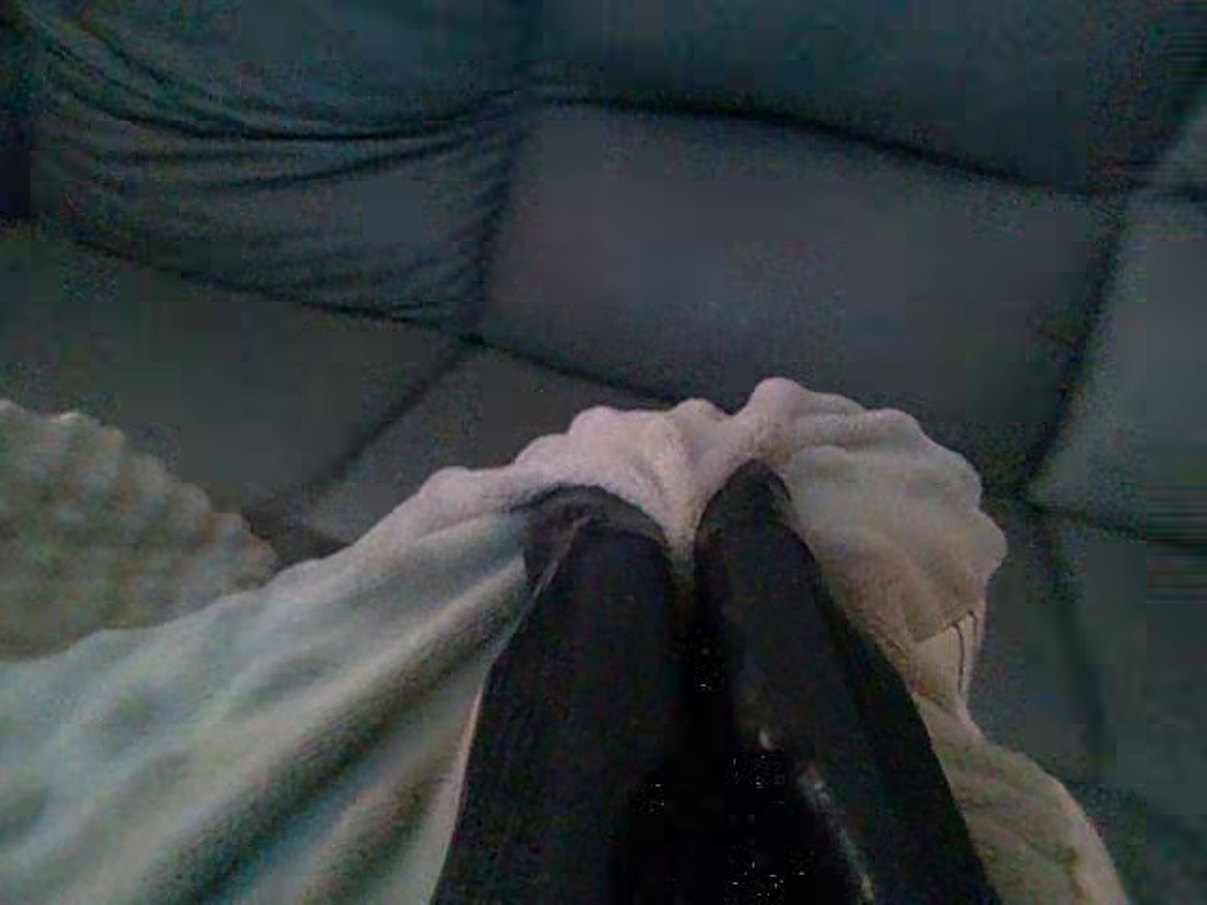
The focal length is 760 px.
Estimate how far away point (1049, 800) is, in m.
0.080
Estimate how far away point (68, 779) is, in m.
0.097
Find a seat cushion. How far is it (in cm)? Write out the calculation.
Pixel: (685, 255)
Endpoints: (511, 204), (1071, 349)
Apparent size = √((1071 - 511)² + (349 - 204)²) = 578 px
Physical size ≈ 48.2 cm
Distance = focal length × physical size / apparent size = 760 × 48.2 / 578 = 63.4 cm
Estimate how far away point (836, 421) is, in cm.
12.8
